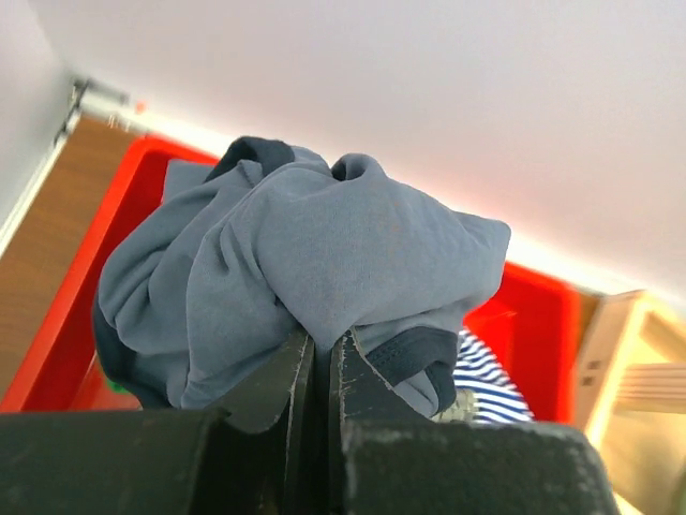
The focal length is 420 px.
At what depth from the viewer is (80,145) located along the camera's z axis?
1.330 feet

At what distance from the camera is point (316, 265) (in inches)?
5.13

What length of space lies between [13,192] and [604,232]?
58.1 cm

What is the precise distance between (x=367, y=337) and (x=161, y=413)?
107 millimetres

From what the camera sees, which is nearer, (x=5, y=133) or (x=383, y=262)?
(x=383, y=262)

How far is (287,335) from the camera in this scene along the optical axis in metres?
0.133

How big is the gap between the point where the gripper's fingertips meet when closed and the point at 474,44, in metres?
0.230

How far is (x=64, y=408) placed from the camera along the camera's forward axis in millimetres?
323

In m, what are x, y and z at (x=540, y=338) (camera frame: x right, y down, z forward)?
(0.197, 0.080, 0.429)

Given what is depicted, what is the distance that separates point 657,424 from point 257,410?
596 mm

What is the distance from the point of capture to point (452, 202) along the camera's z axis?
0.451m

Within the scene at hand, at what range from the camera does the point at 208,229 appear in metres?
0.153

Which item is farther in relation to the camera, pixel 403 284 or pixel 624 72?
pixel 624 72

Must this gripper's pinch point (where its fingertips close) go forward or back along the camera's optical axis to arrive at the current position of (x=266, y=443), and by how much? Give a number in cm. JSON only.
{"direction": "back", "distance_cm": 10.6}

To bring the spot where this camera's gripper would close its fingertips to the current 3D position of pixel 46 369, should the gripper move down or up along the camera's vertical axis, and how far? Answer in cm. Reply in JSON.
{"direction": "down", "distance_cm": 5.0}

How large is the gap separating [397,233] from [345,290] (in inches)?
1.09

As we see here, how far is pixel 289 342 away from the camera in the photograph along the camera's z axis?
4.56 inches

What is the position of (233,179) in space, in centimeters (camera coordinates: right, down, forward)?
(-4.7, -3.3, 17.0)

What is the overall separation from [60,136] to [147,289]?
13.93 inches

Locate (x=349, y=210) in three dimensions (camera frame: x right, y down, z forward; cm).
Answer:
(0.0, -1.7, 13.8)

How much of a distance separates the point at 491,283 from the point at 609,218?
339mm

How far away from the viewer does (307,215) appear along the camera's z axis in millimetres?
137

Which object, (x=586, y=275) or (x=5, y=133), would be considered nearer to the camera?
(x=5, y=133)

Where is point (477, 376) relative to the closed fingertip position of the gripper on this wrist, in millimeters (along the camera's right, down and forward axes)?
(126, 82, 237)

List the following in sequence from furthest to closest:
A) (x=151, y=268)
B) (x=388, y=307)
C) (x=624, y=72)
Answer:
(x=624, y=72) > (x=151, y=268) > (x=388, y=307)

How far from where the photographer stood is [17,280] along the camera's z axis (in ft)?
1.167

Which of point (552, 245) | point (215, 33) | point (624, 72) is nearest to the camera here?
point (624, 72)
